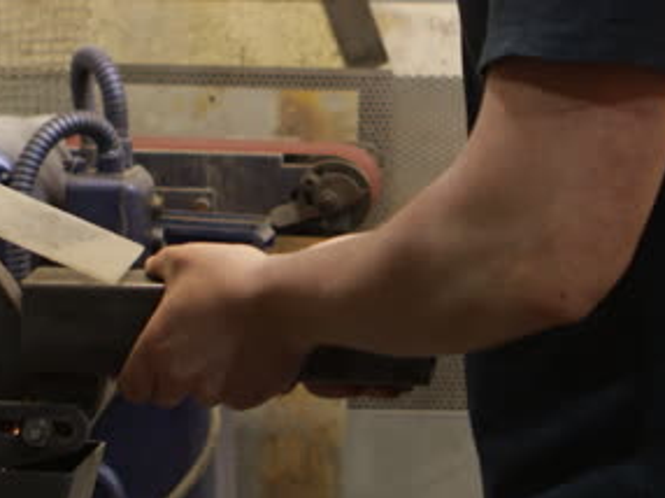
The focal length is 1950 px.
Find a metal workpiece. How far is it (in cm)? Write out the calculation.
Pixel: (126, 310)
Endpoints: (24, 310), (428, 375)
Apparent span = sqrt((428 - 24)**2 + (375 - 310)**2) = 409 px
True span ~ 25.7 cm
Distance = focal length * true span / apparent span = 1950 * 25.7 / 409 = 122.5 cm
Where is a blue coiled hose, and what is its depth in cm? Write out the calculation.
Pixel: (61, 133)
Endpoints: (17, 161), (117, 133)
Apparent span = sqrt((117 - 17)**2 + (161 - 133)**2) = 104 px
True span ~ 9.6 cm
Distance = focal length * true span / apparent span = 1950 * 9.6 / 104 = 180.0 cm
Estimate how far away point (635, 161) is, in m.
1.07
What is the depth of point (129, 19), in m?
2.66
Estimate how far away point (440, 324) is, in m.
1.14
